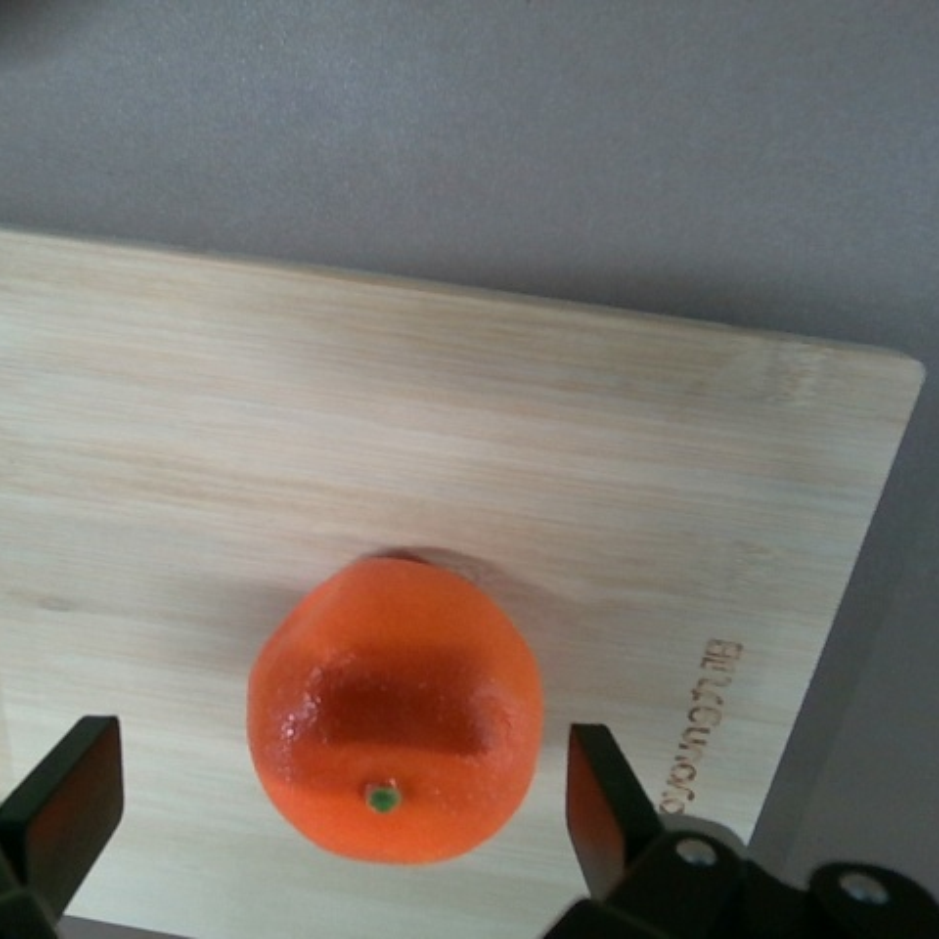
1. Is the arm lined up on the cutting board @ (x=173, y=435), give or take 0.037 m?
no
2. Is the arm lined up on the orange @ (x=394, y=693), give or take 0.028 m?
yes
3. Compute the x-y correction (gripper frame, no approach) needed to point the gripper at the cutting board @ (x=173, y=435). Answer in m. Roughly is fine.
left 0.05 m, up 0.07 m
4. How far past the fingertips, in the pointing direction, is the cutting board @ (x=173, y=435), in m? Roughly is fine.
0.05 m
